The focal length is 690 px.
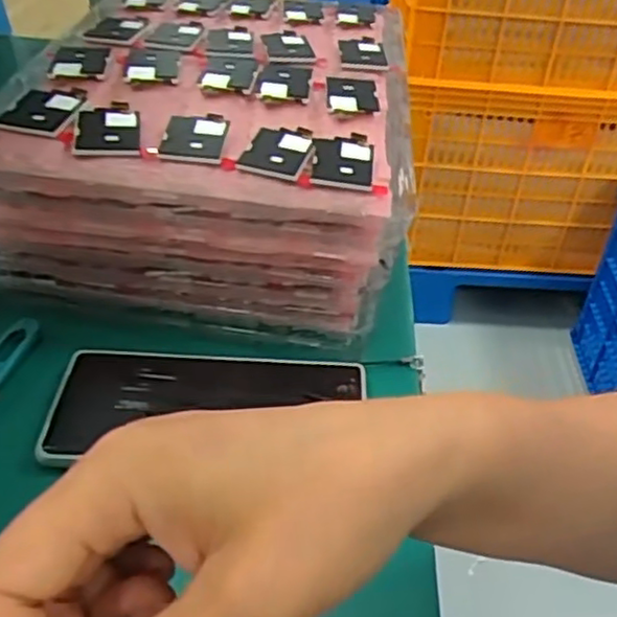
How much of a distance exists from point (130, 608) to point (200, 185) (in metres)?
0.241

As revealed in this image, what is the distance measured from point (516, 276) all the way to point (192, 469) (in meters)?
1.375

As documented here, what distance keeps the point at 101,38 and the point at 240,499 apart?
16.57 inches

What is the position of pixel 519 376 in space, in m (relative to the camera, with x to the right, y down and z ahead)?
(0.464, 0.151, 1.492)

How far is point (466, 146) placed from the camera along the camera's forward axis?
126.2 centimetres

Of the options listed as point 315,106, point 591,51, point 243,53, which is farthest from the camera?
point 591,51

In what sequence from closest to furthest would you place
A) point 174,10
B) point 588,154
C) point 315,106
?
point 315,106 < point 174,10 < point 588,154

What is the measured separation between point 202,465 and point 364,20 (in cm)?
50.4

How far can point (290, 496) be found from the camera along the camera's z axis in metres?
0.164

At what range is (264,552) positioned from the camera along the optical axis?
16.0 cm

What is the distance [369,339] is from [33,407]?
19.0 cm

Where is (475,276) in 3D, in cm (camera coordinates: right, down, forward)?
(35.5, -6.7, 145.1)

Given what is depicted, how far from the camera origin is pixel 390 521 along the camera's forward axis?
17.2 centimetres

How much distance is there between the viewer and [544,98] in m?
1.211

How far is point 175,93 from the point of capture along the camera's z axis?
45.1 centimetres

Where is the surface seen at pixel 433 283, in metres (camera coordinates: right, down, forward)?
(0.267, -0.052, 1.456)

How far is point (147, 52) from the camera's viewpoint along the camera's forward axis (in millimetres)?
483

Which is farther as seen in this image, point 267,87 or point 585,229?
point 585,229

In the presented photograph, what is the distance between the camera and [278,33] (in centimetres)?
53.3

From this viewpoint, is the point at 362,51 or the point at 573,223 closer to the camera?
the point at 362,51

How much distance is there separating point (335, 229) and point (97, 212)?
133mm

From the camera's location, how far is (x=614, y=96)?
1207 millimetres

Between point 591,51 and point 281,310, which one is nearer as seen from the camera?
point 281,310
